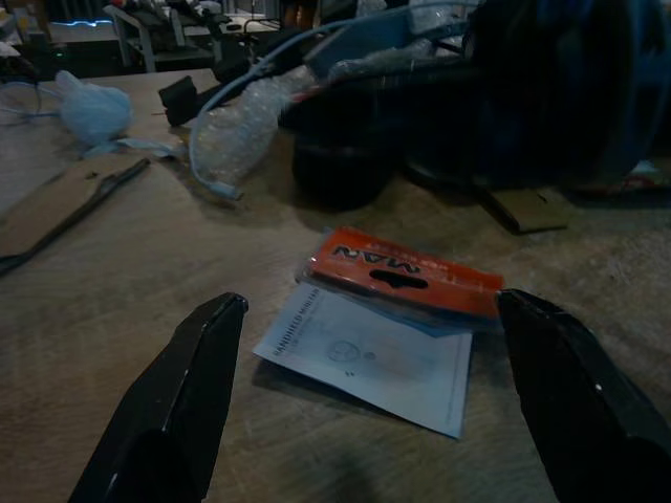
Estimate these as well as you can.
From the camera, point 477,254 is more distant than point 275,450 by 10 centimeters.
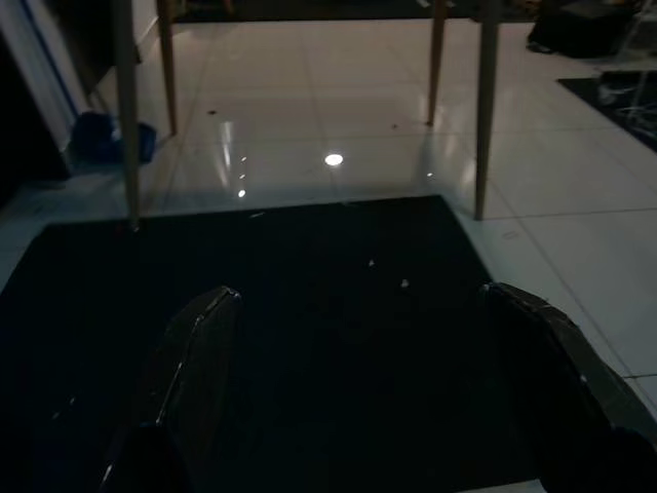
From the camera, point 131,219 is more distant than point 580,338 by 116 centimeters.
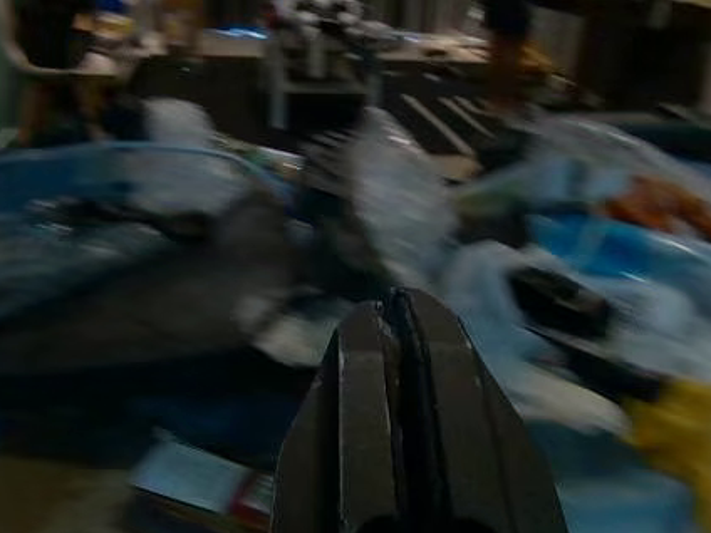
From the camera, point 192,176 is more distant than point 12,423 by 8 centimeters.
